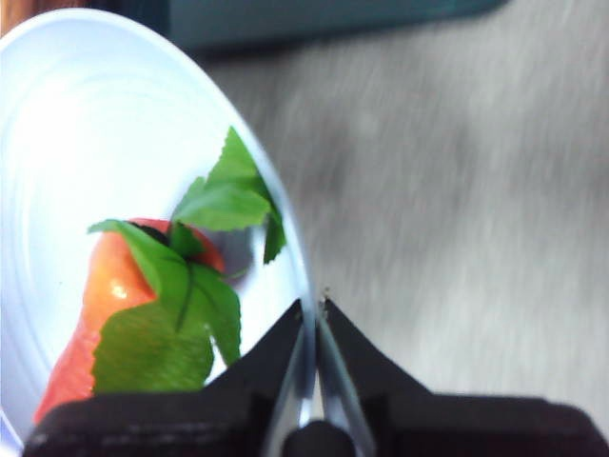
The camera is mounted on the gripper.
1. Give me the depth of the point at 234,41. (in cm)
That's 23.4 centimetres.
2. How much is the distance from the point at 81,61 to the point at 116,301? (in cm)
9.0 centimetres or so.
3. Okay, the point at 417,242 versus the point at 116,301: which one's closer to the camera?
Closer: the point at 116,301
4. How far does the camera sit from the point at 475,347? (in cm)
Estimated at 18.9 centimetres.
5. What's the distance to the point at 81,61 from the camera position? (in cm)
Somewhere near 15.8 centimetres.
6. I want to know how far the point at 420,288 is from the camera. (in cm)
19.9 centimetres.
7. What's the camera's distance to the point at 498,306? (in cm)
About 18.5 centimetres from the camera.
